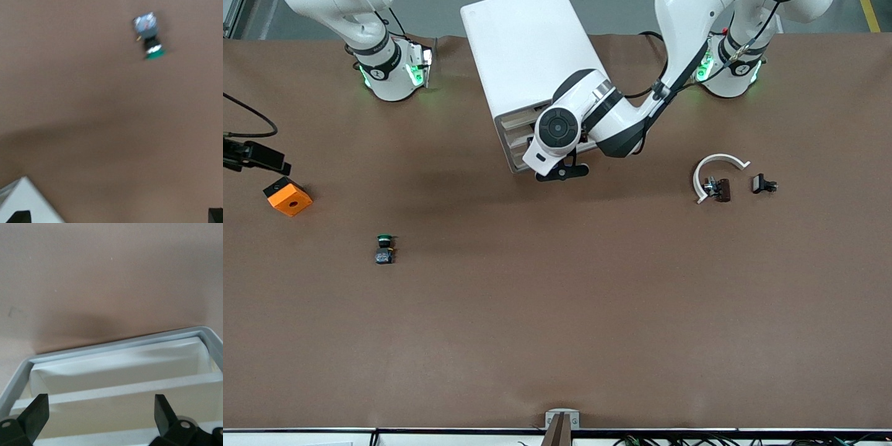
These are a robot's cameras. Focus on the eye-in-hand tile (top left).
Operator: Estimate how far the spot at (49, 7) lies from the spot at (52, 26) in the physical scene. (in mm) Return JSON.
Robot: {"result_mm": 35}
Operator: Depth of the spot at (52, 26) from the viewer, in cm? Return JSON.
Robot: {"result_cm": 57.5}
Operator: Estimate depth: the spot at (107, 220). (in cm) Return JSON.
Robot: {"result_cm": 72.6}
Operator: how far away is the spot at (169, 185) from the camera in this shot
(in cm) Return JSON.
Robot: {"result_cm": 66.6}
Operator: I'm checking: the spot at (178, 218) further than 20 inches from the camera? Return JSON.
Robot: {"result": true}
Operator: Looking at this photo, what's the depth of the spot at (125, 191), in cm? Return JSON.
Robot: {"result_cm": 68.8}
